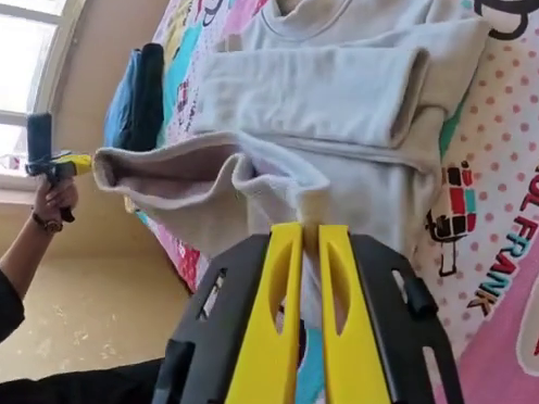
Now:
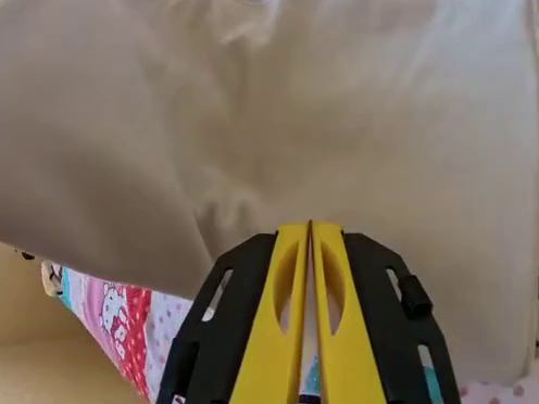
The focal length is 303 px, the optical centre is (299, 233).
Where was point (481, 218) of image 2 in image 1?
[407, 178]
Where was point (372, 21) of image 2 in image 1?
[370, 37]
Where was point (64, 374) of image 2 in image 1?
[125, 285]
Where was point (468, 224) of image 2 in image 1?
[399, 180]
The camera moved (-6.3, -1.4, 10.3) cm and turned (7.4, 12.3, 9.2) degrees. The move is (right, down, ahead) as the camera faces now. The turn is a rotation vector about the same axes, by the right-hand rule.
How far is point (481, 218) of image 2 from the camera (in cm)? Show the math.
Same point in image 1: (407, 178)
Lens distortion: too large to triangulate
Depth ≈ 13.6 cm
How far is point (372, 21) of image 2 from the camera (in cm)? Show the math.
Same point in image 1: (370, 37)
Lens distortion: too large to triangulate
Depth ≈ 16.4 cm
